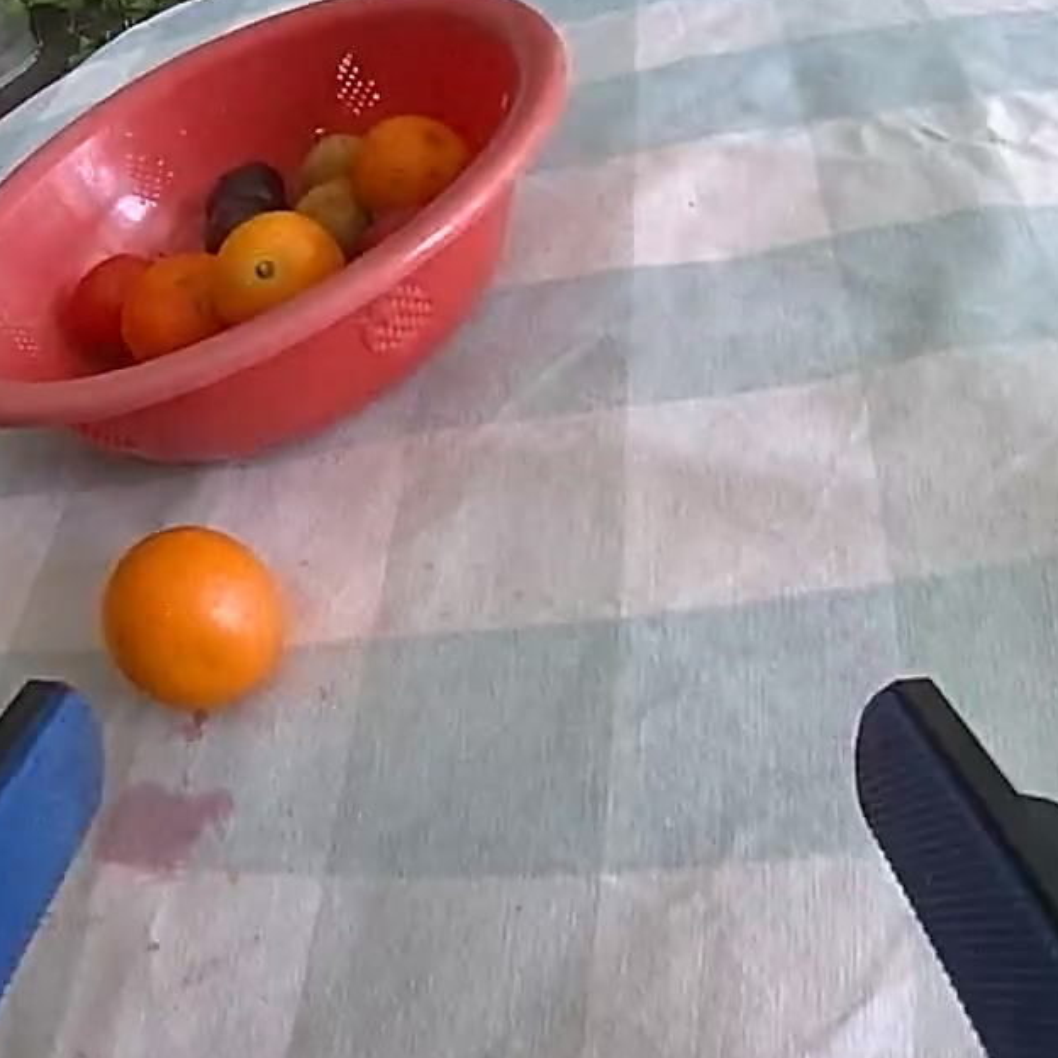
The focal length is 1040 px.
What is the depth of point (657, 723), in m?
0.18
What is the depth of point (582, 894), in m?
0.16
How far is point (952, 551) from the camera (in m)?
0.18
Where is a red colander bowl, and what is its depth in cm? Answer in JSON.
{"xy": [475, 60], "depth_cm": 29.2}
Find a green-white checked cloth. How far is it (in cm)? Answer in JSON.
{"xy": [485, 1033], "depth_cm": 15.0}
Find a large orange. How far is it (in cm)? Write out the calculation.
Pixel: (194, 611)
Edge pixels: (134, 546), (250, 690)
Apparent size = sqrt((250 - 134)**2 + (690 - 546)**2) = 185 px
True size ~ 3.8 cm
Depth = focal length * true size / apparent size = 1040 * 3.8 / 185 = 21.4 cm
